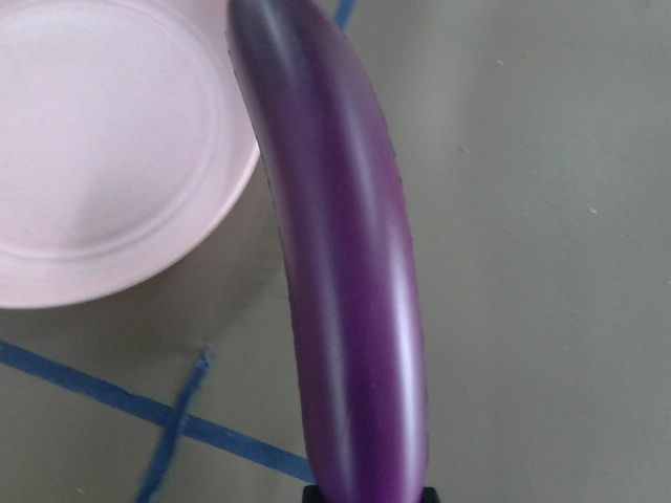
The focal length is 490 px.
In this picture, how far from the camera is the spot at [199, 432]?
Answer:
238mm
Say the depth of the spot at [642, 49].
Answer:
325mm
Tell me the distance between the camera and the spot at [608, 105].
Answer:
309mm
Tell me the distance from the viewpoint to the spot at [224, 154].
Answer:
270mm
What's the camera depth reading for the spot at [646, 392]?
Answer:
266mm
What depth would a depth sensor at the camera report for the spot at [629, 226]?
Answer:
287mm
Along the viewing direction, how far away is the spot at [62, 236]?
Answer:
252mm
